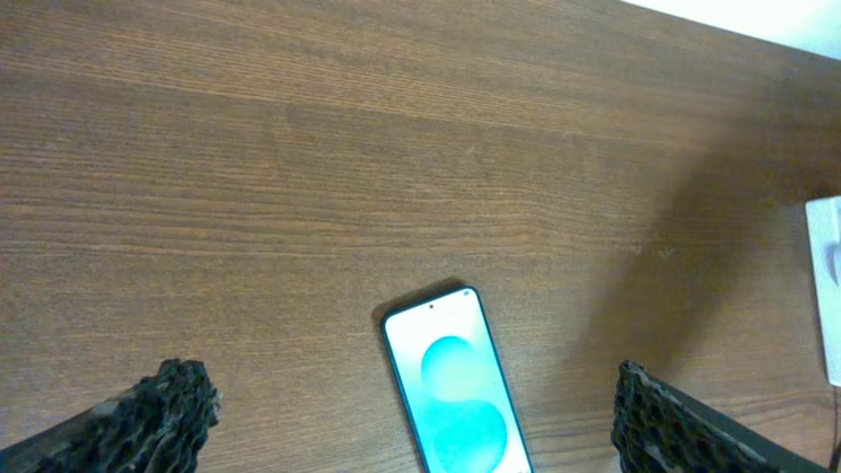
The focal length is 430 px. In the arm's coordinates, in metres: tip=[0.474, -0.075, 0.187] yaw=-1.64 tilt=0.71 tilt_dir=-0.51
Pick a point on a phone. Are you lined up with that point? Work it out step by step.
Phone: pixel (436, 334)
Spot straight below the gripper: (315, 337)
Error right in the picture ≈ 0.082 m
Error up in the picture ≈ 0.002 m
Picture right, in the arm's axes = (cos(yaw), sin(yaw)) = (cos(-1.64), sin(-1.64)) = (-0.069, -0.998)
Picture up, in the arm's axes = (-sin(yaw), cos(yaw)) = (0.998, -0.069)
Move = error right × picture right + error up × picture up = 0.082 × (-0.069, -0.998) + 0.002 × (0.998, -0.069) = (-0.004, -0.082) m
Goal = tip + move = (0.474, -0.075) + (-0.004, -0.082) = (0.470, -0.157) m
Length of the move = √((-0.004)² + (-0.082)²) = 0.082 m
Lined up (within 0.02 m)? 0.082 ≥ 0.02, so no
